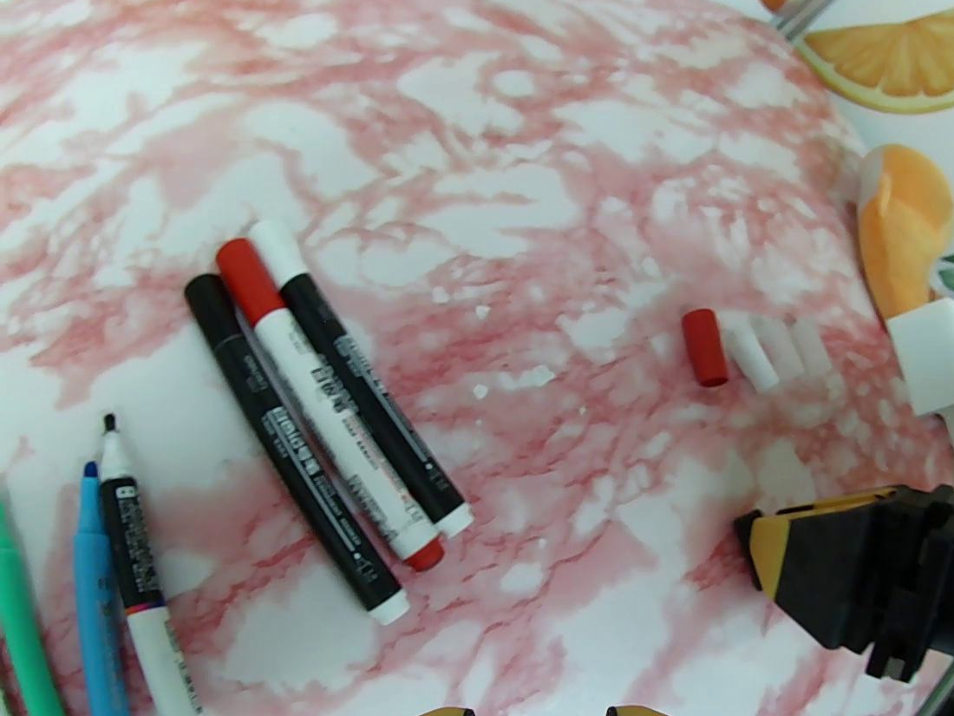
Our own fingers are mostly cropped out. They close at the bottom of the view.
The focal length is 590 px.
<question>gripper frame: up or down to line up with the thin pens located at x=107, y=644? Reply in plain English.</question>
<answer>For pointing at the thin pens located at x=107, y=644, the required vertical shift in the tool frame is down.</answer>
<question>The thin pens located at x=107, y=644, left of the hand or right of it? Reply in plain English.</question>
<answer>The side of the gripper that the thin pens located at x=107, y=644 is on is the left.</answer>
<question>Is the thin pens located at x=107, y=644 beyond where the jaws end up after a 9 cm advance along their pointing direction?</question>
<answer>No</answer>
